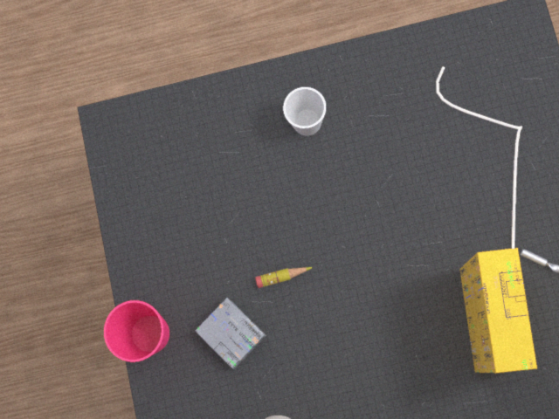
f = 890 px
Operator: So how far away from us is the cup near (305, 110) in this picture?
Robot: 4.8 ft
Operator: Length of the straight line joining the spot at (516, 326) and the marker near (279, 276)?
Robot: 1.3 ft
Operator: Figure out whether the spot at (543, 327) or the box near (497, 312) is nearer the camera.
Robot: The box near (497, 312)
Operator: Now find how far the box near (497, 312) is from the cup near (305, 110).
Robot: 1.6 ft
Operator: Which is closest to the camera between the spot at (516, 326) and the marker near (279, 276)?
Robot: The spot at (516, 326)
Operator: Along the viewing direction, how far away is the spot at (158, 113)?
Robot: 4.9 ft
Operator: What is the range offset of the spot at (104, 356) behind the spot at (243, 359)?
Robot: 2.7 ft
